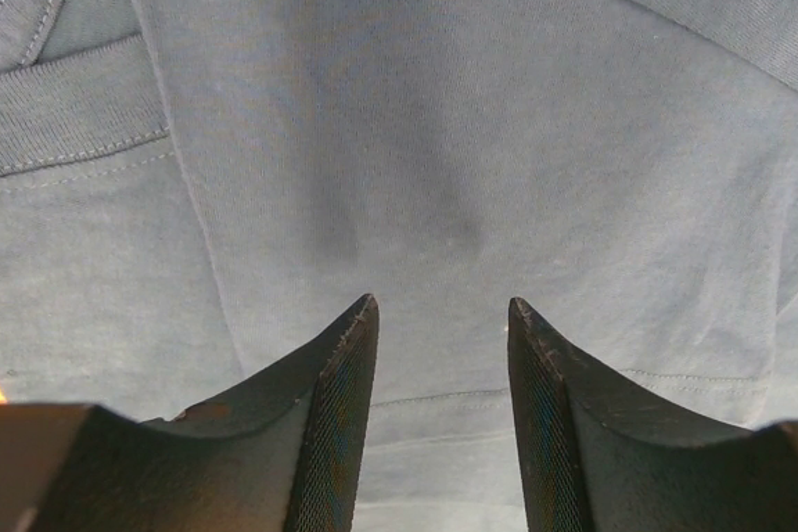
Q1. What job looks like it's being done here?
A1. The gripper seems to be handling grey clothing, though nothing is clearly held yet.

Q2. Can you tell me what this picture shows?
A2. It's a close view of grey fabric, with stitched seams and ribbed bands, seen between two dark gripper fingers.

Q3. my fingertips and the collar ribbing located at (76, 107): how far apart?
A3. 10.6 cm

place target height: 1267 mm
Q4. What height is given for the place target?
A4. The place target height is given as 1267 mm.

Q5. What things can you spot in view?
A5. Grey fabric, ribbed bands, stitched seams, two dark gripper fingers

